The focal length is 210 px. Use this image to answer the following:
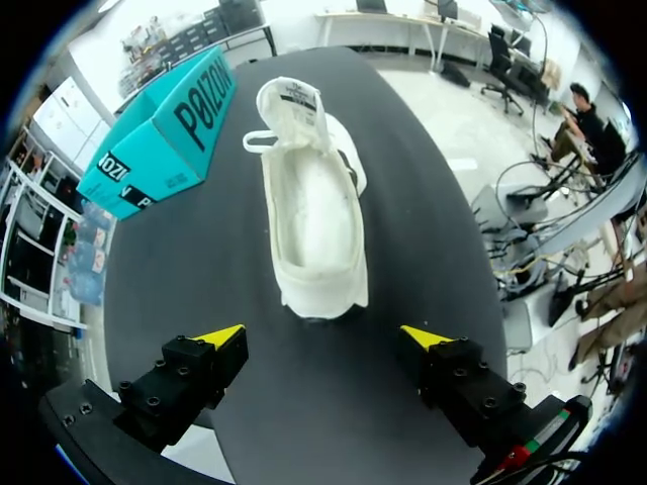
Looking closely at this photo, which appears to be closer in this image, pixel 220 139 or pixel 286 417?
pixel 286 417

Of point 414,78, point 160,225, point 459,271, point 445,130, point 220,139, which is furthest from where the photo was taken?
point 414,78

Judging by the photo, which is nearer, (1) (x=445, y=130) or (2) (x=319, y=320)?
(2) (x=319, y=320)

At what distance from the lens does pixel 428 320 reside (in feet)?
0.678

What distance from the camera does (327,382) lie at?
196 millimetres

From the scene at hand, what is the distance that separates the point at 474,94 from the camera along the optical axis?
1.512 m

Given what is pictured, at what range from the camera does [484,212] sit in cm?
78.1

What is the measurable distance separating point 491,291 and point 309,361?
0.778 ft

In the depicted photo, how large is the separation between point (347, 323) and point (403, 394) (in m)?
0.107

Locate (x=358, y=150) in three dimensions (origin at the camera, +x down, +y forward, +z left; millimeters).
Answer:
(-149, 298, -52)

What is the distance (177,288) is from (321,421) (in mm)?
260

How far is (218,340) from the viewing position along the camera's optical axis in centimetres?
8.1

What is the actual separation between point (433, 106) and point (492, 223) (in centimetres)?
135.3

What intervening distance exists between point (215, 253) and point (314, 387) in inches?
8.26

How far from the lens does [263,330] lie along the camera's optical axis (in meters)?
0.223

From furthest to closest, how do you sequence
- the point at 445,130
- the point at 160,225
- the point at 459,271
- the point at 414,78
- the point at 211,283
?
the point at 414,78, the point at 445,130, the point at 160,225, the point at 211,283, the point at 459,271

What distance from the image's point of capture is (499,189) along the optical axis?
69.7 cm

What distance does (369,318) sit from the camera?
216mm

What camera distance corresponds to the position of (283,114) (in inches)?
5.96

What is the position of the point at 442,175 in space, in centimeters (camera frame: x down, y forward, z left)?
(-10.8, 26.9, -17.5)

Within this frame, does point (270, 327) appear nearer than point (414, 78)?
Yes

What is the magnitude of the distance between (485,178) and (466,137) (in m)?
0.422

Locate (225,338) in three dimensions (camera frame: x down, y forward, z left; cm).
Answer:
(4.1, 8.3, 4.5)
